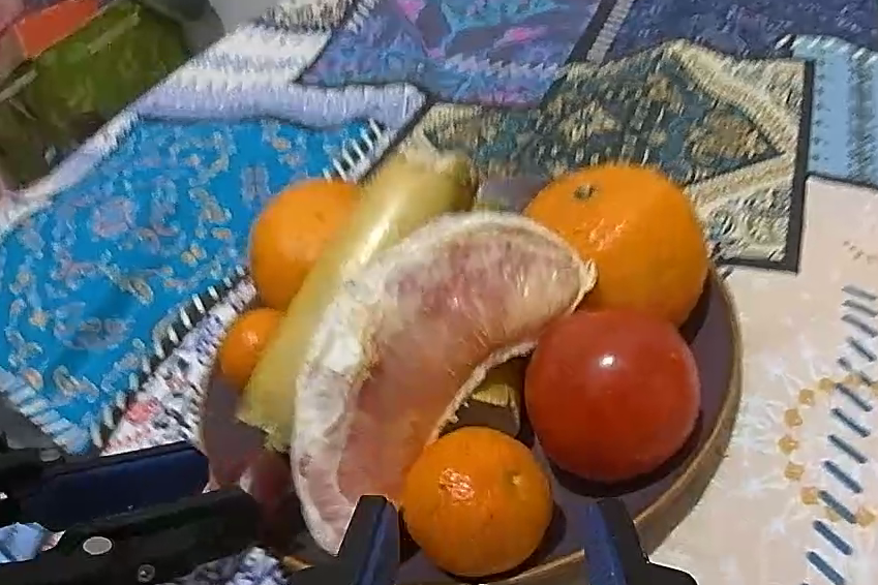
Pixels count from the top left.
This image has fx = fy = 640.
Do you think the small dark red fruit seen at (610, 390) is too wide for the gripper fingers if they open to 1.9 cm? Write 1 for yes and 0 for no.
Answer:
1
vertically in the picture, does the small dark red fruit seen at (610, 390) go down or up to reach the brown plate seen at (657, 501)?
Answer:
down
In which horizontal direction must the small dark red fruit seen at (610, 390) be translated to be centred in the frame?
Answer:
left
